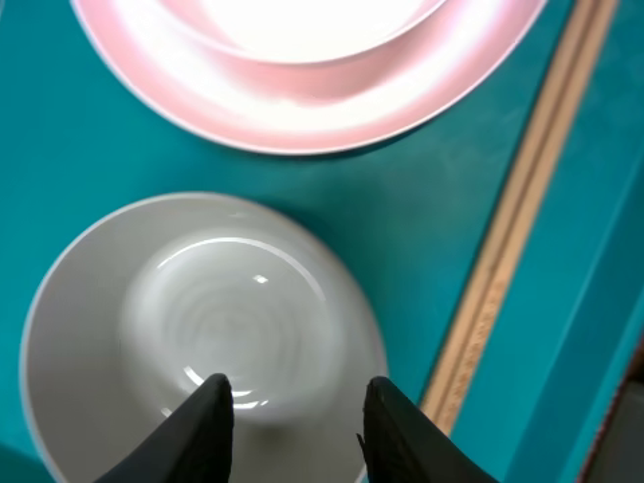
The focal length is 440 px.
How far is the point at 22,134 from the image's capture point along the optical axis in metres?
0.18

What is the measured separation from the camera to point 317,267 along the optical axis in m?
0.17

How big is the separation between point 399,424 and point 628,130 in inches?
6.28

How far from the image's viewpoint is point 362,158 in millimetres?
175

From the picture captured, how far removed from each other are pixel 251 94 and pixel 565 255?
136 mm

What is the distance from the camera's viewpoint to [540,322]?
0.17 m

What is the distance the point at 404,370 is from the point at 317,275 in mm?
53

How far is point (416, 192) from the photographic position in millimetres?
174

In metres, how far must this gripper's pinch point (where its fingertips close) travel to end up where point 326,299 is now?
0.08

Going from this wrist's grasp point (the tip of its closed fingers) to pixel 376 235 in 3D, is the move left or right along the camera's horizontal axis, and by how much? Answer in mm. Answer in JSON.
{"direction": "right", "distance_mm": 27}

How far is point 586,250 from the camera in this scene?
0.567 feet

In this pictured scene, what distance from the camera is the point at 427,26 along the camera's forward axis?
0.16 m

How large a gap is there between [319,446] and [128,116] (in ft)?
0.51

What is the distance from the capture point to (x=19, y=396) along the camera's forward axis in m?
0.19

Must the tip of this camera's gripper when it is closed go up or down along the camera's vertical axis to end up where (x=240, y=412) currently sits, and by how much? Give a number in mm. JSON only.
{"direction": "down", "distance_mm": 37}

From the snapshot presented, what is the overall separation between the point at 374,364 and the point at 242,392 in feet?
0.20

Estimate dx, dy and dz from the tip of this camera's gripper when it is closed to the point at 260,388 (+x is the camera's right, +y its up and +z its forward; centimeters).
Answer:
(-2.0, -2.7, 8.5)

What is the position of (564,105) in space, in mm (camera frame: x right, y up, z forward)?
(90, 51, 166)

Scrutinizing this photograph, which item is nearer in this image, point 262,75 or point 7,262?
point 262,75

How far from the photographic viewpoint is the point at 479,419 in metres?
0.18

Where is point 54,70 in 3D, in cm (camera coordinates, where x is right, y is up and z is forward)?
(-11.6, 7.4, 18.1)

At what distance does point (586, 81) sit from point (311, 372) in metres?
0.15

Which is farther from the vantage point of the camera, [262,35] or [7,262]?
[7,262]

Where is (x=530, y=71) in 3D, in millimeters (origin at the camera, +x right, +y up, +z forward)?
(79, 65, 169)
